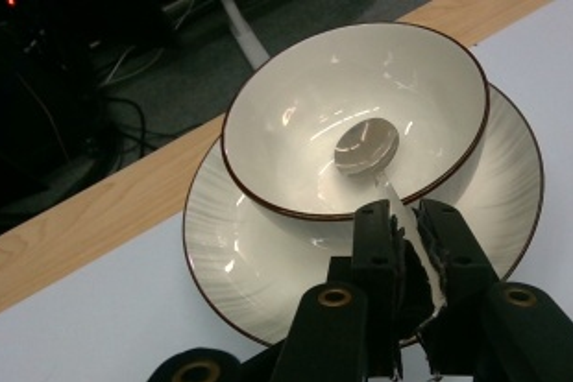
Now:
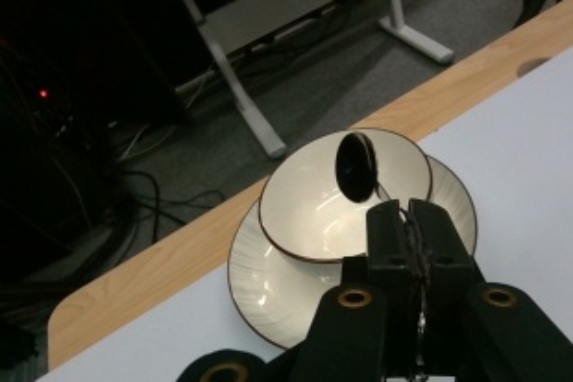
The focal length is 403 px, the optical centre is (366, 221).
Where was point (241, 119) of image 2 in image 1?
[235, 45]
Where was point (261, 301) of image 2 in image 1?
[227, 267]
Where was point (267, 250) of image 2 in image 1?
[238, 195]
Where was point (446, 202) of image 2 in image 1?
[493, 139]
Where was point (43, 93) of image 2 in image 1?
[11, 1]
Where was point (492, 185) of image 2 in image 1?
[554, 121]
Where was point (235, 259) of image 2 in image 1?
[195, 203]
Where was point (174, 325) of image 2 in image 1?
[117, 287]
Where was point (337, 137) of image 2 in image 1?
[344, 34]
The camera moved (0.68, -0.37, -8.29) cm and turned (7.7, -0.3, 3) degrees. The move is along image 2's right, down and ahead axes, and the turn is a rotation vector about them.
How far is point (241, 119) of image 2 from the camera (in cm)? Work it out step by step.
Match in image 1: (235, 45)
Lens distortion: small
Without the rotation = (235, 45) rotated by (-7.7, 0.3, -3) degrees = (236, 113)
Parallax in y = 113 - 119 = -6 px, too small to triangulate
Estimated depth ≈ 162.8 cm
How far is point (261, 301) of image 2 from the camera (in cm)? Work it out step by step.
Match in image 1: (227, 267)
Lens distortion: small
Without the rotation = (227, 267) rotated by (-7.7, 0.3, -3) degrees = (230, 330)
Parallax in x = 230 - 261 = -31 px
Pixels from centre = 230 - 366 = -136 px
Depth = (focal length · move right - pixels from centre · move ahead) / parallax = (403 · 0.68 - (-136) · (-8.29)) / (-31) = (274.04 - 1127.44) / (-31) = -853.4 / (-31) = 27.5 cm
